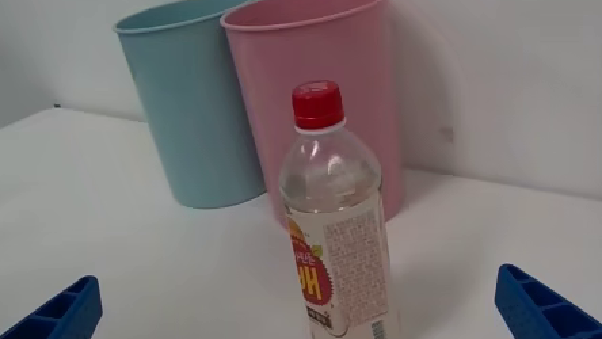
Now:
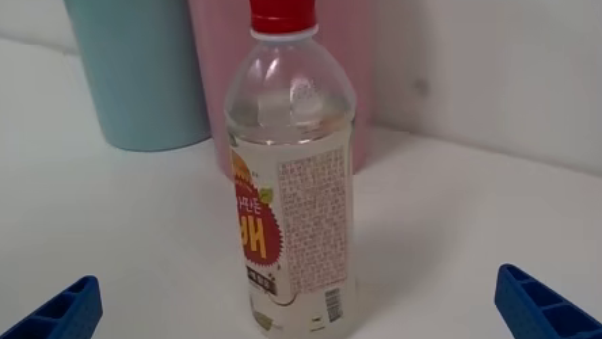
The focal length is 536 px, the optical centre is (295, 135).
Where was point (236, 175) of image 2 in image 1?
[292, 235]
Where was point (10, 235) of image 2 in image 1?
[108, 290]
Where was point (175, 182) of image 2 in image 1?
[239, 234]
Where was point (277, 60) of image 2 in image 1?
[317, 146]
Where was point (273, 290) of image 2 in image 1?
[329, 325]
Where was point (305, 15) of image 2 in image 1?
[335, 114]
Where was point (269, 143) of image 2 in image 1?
[315, 211]
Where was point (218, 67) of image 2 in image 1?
[269, 137]
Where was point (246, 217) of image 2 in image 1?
[302, 268]
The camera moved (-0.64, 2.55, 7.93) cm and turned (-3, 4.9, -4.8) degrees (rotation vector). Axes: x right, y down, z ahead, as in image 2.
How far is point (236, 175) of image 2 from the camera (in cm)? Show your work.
Same point in image 1: (292, 235)
Lens distortion: small
Corrected for the turn = (292, 235) rotated by (3, -4.9, 4.8) degrees = (239, 204)
Parallax in y = 204 − 175 = 29 px
Pixels from centre = 204 − 135 = 69 px
Depth = (focal length × move down − pixels from centre × move ahead) ÷ parallax = (536 × 2.55 − 69 × 7.93) ÷ 29 = (1366.8 − 547.17) ÷ 29 = 819.63 ÷ 29 = 28.3 cm
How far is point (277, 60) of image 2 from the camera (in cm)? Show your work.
Same point in image 1: (317, 146)
Lens distortion: small
Corrected for the turn = (317, 146) rotated by (3, -4.9, 4.8) degrees = (271, 118)
Parallax in y = 118 − 60 = 58 px
Pixels from centre = 118 − 135 = -17 px
Depth = (focal length × move down − pixels from centre × move ahead) ÷ parallax = (536 × 2.55 − (-17) × 7.93) ÷ 58 = (1366.8 − (-134.81)) ÷ 58 = 1501.61 ÷ 58 = 25.9 cm
